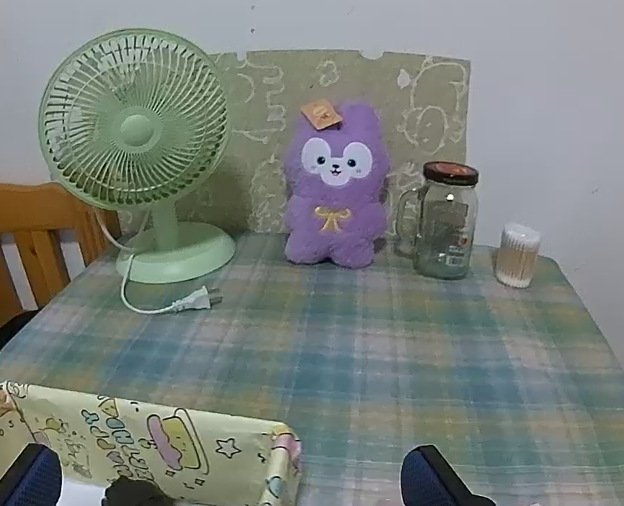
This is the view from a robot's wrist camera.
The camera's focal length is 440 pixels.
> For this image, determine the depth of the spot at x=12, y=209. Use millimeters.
Depth: 682 millimeters.
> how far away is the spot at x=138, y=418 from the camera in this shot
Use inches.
The camera is 8.6 inches from the spot at x=138, y=418.
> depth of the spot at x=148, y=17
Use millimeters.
Close to 561 millimeters.
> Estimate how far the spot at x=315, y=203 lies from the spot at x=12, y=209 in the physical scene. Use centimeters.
Around 55.8 centimeters, point to point.
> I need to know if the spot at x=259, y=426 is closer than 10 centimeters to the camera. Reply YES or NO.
NO
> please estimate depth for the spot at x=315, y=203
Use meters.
It's 0.561 meters away.
